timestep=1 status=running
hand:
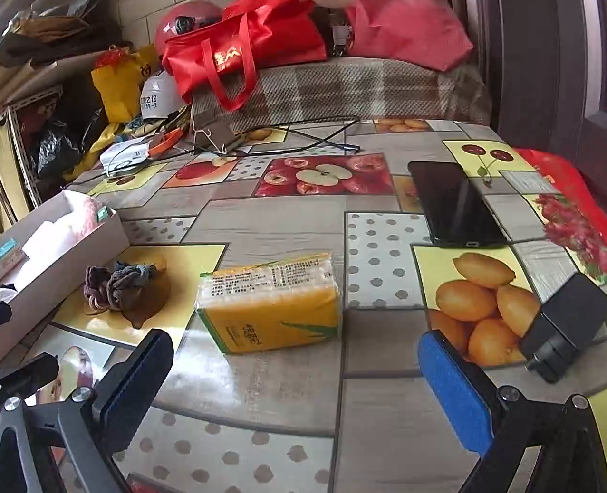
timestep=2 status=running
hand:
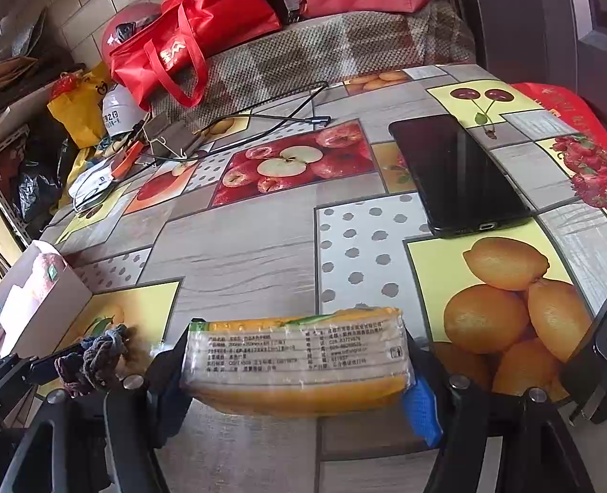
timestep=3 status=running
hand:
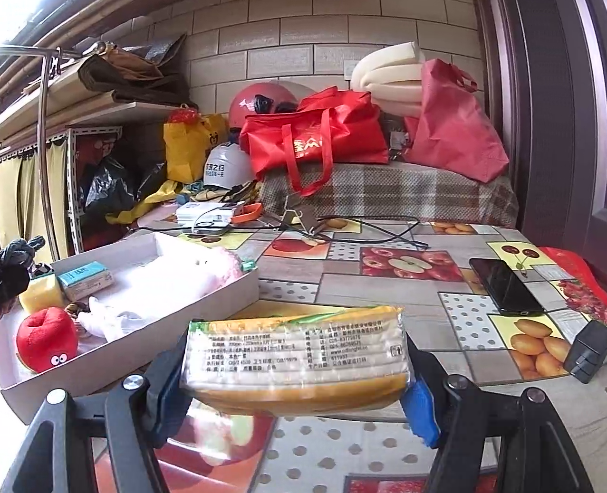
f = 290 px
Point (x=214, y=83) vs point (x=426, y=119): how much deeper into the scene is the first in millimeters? 404
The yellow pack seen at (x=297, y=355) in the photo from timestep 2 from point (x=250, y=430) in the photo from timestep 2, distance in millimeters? 68
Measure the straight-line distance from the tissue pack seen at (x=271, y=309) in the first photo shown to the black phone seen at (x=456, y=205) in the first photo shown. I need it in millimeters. 224
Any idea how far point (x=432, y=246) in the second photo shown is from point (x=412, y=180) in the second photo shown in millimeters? 71
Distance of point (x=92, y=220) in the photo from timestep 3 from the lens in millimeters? 978
